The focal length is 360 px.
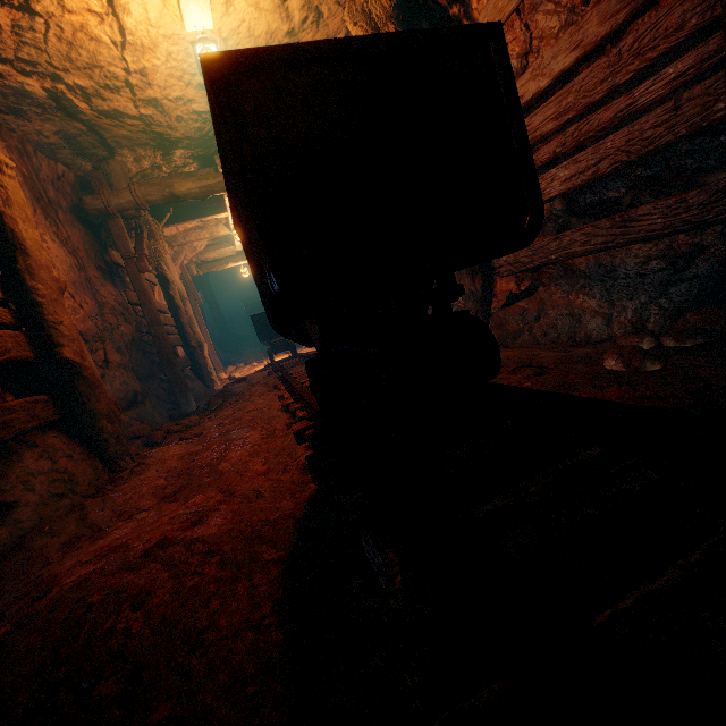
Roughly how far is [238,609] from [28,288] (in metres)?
3.21

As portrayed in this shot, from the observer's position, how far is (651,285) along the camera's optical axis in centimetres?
305

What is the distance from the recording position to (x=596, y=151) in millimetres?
2684

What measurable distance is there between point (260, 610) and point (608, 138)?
3480 millimetres

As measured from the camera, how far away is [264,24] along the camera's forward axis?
4410 mm

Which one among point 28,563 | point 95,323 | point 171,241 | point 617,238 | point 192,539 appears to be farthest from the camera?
point 171,241

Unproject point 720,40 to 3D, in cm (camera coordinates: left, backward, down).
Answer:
(-189, -192, -170)

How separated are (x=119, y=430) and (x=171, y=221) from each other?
22.9 ft

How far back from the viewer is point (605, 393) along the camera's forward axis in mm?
2029

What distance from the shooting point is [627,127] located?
2445 mm

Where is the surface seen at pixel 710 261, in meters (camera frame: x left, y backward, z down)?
(-2.59, -2.71, -0.76)

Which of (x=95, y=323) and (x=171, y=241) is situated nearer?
(x=95, y=323)

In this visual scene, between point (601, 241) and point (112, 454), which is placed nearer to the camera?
point (601, 241)

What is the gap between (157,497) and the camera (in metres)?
3.01

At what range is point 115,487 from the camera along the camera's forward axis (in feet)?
10.2

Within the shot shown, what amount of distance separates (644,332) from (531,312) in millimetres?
1150

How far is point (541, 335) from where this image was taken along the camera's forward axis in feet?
12.5

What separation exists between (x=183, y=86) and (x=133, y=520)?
5337 mm

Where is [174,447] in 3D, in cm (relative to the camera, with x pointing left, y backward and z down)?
(198, -380, 88)

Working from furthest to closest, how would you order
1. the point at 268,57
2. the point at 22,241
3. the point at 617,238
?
the point at 22,241, the point at 617,238, the point at 268,57

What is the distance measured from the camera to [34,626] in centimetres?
143

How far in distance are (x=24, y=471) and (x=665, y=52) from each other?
198 inches

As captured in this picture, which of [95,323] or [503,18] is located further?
[95,323]
